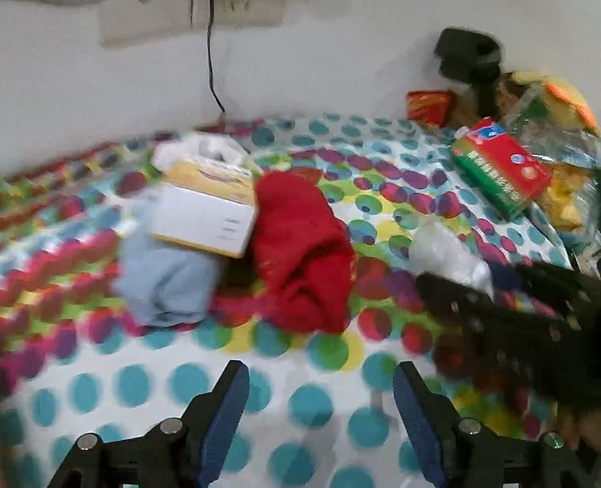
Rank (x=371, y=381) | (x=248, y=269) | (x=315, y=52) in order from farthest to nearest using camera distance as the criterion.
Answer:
(x=315, y=52)
(x=248, y=269)
(x=371, y=381)

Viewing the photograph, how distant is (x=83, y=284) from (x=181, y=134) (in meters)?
0.19

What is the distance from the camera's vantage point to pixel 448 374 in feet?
0.55

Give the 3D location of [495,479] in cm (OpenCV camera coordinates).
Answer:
(4.4, 5.2, 4.2)

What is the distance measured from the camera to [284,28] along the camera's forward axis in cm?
23.8

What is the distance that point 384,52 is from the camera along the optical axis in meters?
0.28

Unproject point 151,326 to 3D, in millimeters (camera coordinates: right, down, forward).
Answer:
(-92, 48, 166)

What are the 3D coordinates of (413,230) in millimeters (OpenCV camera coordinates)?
(95, -13, 245)

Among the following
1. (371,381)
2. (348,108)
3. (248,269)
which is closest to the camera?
(371,381)

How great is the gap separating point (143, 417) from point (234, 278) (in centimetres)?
10.5

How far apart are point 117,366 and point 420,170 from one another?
323 millimetres

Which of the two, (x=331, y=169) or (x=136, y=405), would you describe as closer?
(x=136, y=405)

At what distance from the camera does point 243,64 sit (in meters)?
0.26

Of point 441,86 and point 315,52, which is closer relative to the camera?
point 315,52

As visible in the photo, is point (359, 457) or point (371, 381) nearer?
point (359, 457)

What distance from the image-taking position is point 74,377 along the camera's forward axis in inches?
5.34

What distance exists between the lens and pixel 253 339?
170mm

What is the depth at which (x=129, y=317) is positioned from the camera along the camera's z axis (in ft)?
0.55

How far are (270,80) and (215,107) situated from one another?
61 millimetres

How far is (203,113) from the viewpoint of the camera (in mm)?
285

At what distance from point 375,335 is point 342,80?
272mm

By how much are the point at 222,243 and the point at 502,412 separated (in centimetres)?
20.8

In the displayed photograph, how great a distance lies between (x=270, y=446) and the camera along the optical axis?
0.433ft
